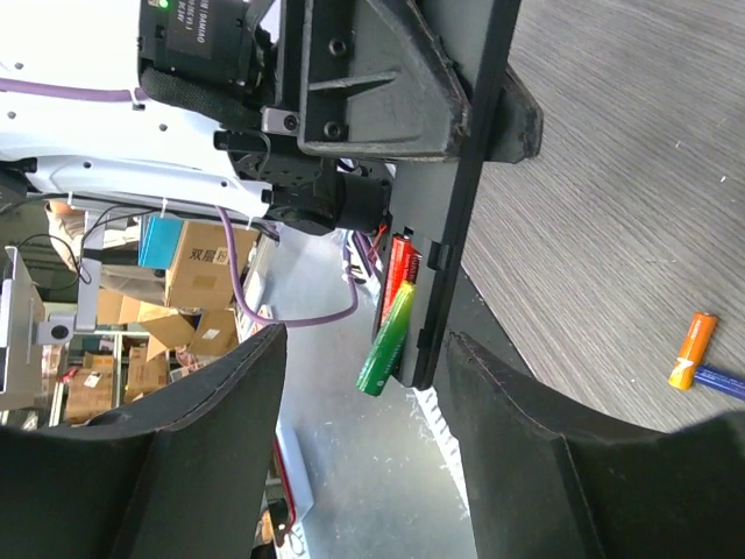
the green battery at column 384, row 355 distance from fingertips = 11 mm
